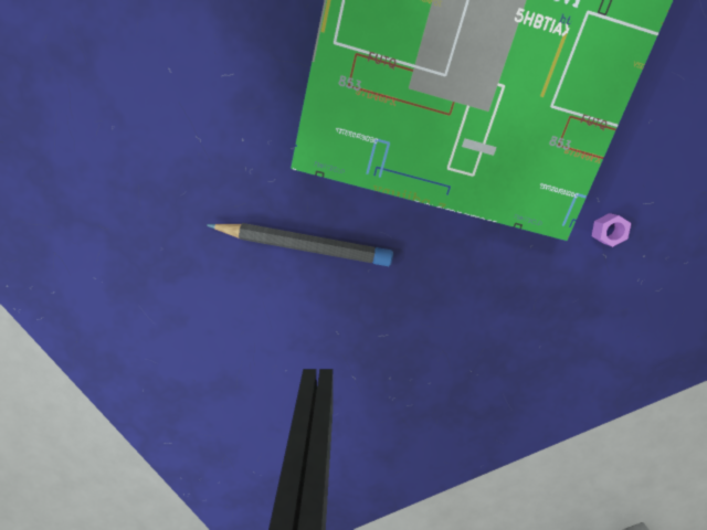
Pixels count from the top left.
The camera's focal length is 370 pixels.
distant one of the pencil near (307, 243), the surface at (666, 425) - The surface at (666, 425).
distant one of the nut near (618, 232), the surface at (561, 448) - The surface at (561, 448).
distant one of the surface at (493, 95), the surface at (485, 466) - The surface at (485, 466).
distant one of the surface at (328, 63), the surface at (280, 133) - The surface at (280, 133).
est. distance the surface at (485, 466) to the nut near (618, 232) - 7.5 in.
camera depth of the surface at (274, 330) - 9.5 in.
